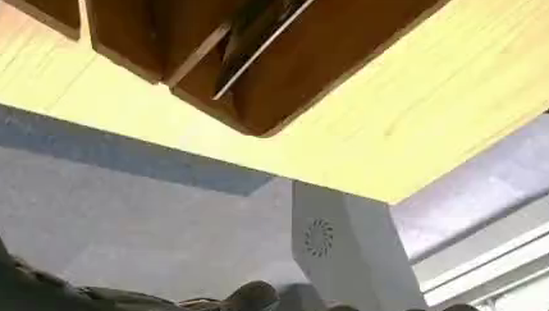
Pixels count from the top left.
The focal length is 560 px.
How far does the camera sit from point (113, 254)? 2.55 metres
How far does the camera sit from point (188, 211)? 2.37 metres
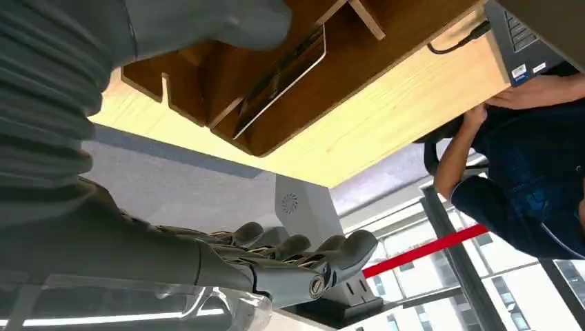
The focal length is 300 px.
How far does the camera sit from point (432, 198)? 2.94 metres
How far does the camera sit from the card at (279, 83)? 0.12 metres
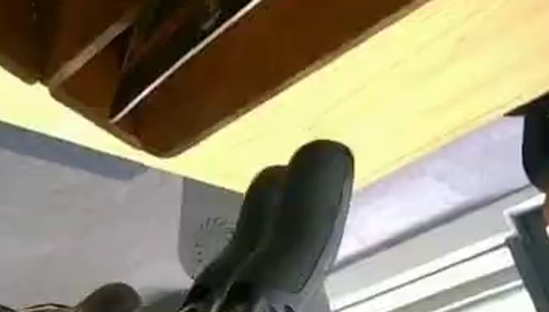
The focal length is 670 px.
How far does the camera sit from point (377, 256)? 3.35 metres
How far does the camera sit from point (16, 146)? 1.94 metres
